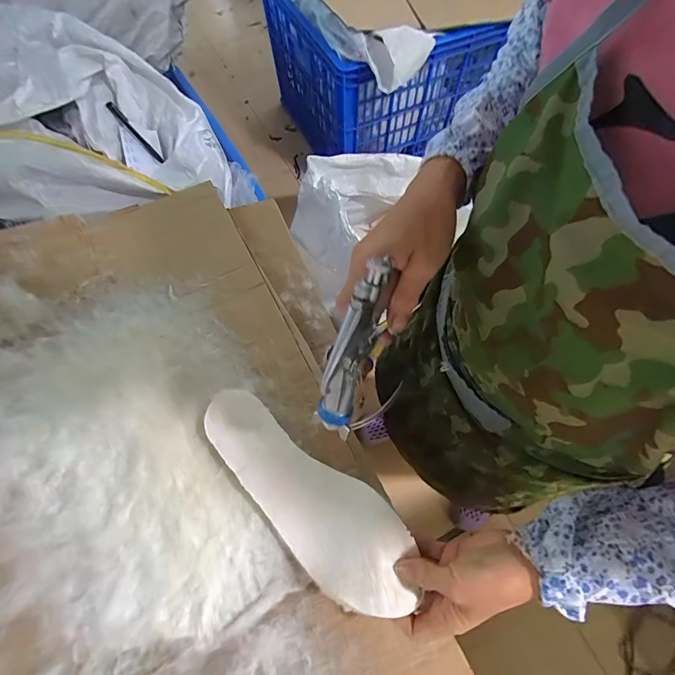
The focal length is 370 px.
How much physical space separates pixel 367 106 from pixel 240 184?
0.603 m

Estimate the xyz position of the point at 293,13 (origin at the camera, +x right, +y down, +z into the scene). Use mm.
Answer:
(-158, -1162, 1322)

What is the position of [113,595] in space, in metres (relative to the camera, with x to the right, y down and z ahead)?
(-0.216, 0.249, 0.355)

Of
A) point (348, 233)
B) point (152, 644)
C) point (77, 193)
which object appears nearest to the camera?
point (152, 644)

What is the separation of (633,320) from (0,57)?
0.991 metres

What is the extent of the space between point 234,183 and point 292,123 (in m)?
0.956

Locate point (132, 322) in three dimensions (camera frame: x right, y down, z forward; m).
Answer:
(-0.257, -0.019, 0.461)

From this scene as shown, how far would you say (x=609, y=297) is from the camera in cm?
17.8

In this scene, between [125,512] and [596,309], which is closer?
[596,309]

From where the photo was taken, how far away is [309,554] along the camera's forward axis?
347 millimetres

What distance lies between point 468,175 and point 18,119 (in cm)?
71.3

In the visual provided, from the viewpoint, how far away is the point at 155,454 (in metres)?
0.398

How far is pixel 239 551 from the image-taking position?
370 mm

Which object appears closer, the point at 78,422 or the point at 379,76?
the point at 78,422

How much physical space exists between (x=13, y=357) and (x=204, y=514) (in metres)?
0.298

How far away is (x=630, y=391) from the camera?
0.624 feet

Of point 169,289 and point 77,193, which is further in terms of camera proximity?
point 77,193

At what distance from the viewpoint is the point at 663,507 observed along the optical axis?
278 millimetres

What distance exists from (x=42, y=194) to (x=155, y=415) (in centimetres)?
43.2

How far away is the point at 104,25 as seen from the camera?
2.885 ft

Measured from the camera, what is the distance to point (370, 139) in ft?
4.291

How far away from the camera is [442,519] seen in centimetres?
108.5

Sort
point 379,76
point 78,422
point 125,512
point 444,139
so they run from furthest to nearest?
point 379,76 → point 78,422 → point 125,512 → point 444,139
